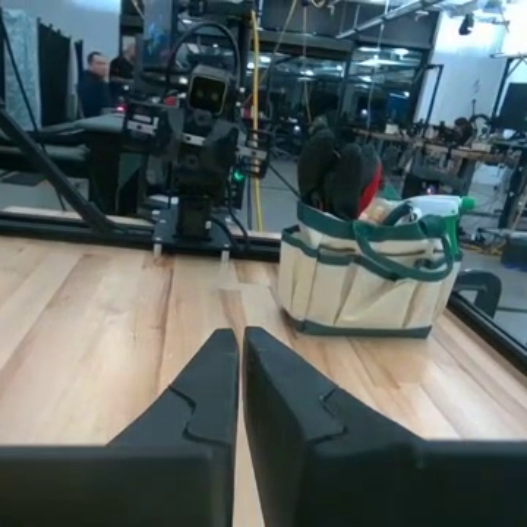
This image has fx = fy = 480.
Q: What would the bag measure tip to tip? A rough figure will do. Tell me briefly.
A: 193 mm end to end.
Q: So how far away from us is the bag in this picture? A rough figure will do. Tell me briefly.
A: Roughly 499 mm from the viewpoint.
